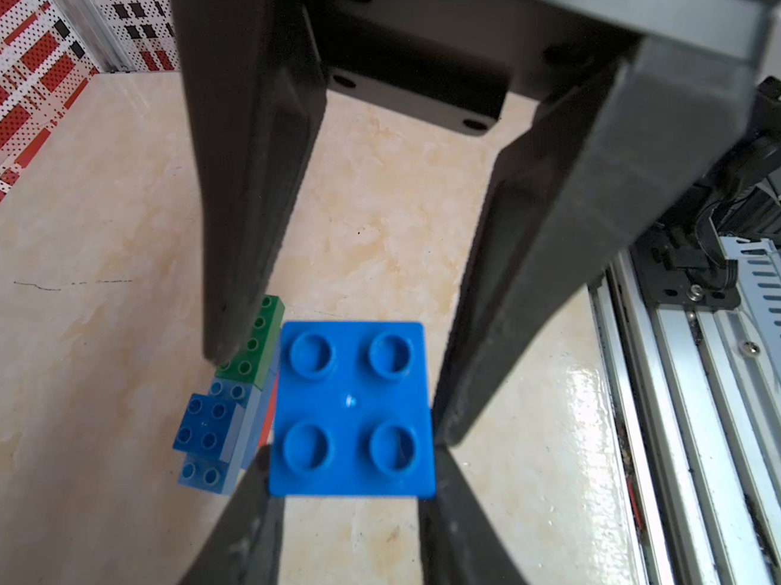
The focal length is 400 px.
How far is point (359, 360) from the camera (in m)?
0.09
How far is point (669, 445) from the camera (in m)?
0.29
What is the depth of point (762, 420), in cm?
29.3
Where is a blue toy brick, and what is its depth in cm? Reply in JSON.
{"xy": [352, 408], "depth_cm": 8.2}
